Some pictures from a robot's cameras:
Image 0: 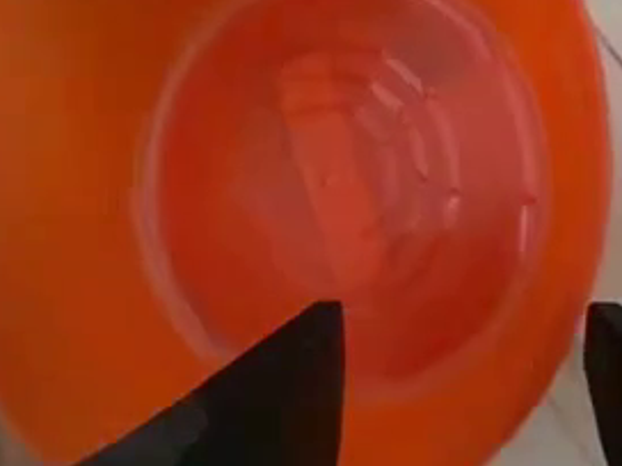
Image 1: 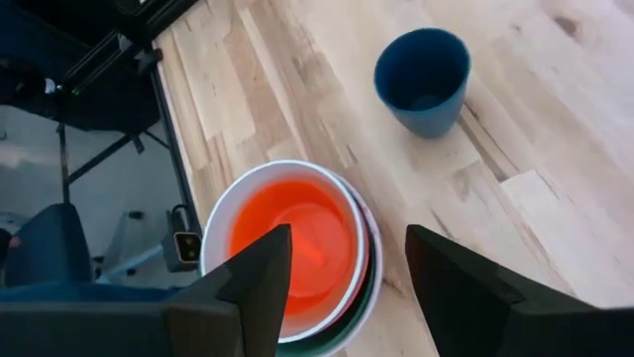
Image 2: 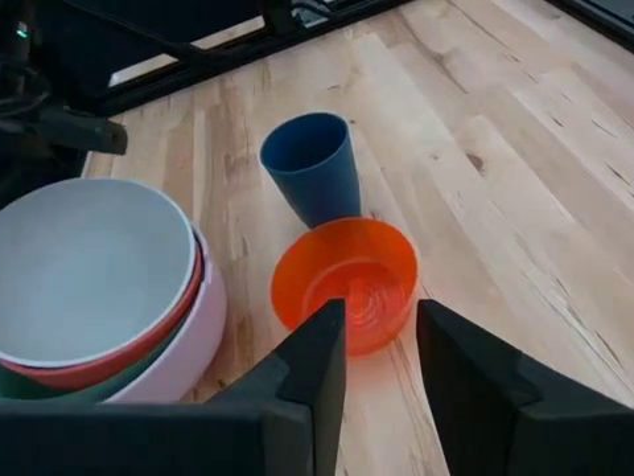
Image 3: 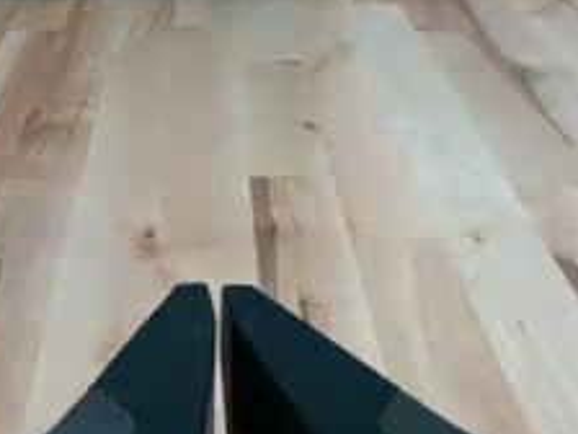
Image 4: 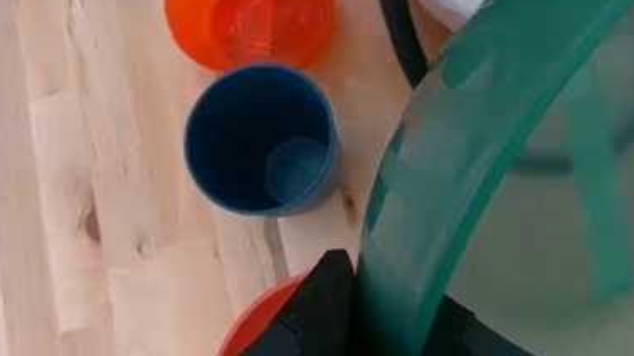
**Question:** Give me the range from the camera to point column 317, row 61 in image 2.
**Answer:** around 672 mm

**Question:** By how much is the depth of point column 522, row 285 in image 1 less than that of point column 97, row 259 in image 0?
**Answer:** 98 mm

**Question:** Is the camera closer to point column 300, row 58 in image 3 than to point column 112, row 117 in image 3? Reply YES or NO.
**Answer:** NO

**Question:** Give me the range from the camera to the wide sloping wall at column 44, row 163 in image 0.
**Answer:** around 156 mm

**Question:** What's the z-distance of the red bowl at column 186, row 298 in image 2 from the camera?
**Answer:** around 300 mm

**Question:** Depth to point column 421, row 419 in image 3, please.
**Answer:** around 73 mm

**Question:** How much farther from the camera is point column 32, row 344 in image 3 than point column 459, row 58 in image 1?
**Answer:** 57 mm

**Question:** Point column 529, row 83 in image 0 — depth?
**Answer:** around 136 mm

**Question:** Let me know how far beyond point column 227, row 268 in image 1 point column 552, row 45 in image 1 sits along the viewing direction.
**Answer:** around 254 mm

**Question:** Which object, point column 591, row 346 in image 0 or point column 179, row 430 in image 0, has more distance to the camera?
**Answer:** point column 591, row 346 in image 0

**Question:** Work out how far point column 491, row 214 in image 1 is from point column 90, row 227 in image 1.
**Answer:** around 2433 mm

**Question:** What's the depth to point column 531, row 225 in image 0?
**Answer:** around 137 mm

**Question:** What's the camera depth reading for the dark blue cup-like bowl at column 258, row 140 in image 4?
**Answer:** around 354 mm

